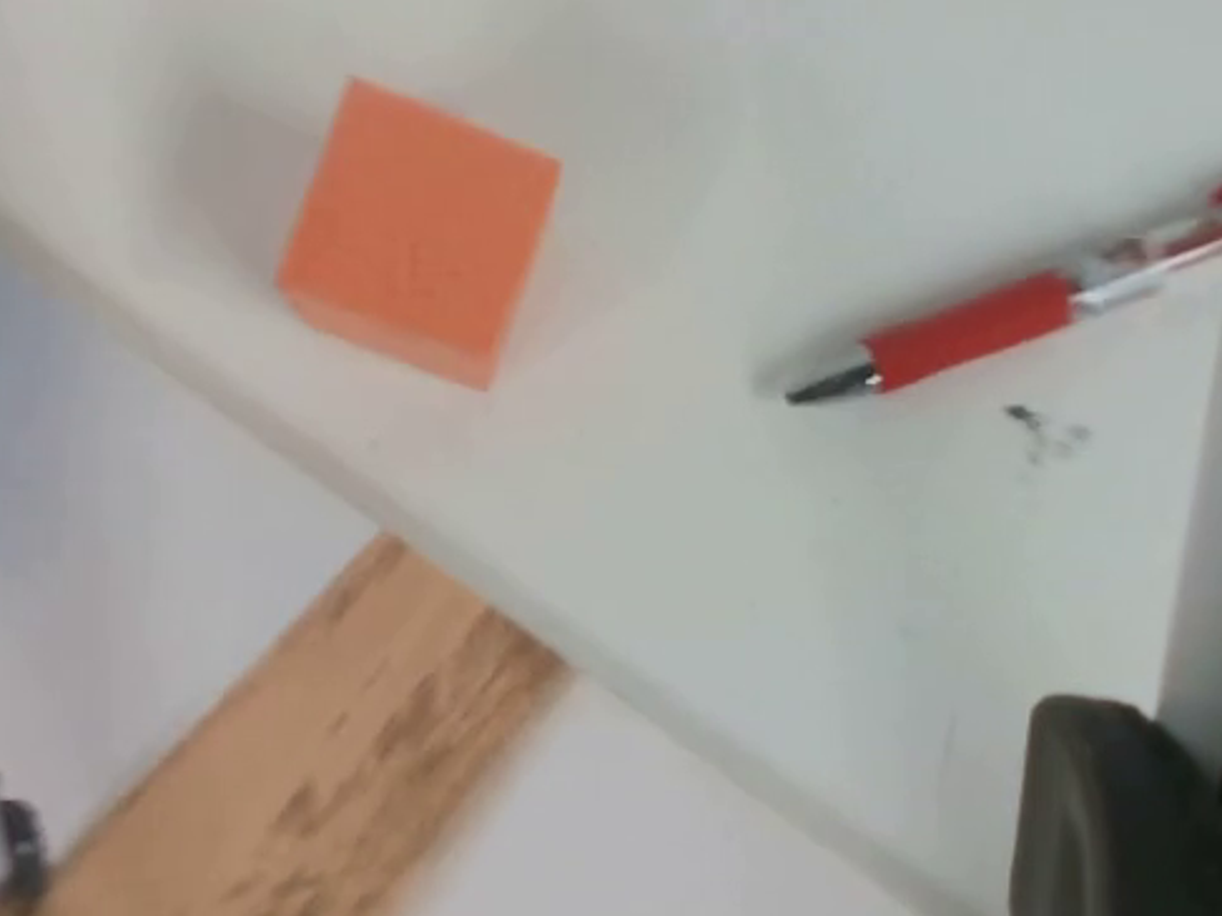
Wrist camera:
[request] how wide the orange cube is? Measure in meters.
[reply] 0.037
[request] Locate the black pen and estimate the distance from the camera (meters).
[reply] Black pen not visible.
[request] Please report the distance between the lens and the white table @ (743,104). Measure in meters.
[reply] 0.279
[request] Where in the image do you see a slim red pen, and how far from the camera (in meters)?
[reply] (1007,327), 0.286 metres
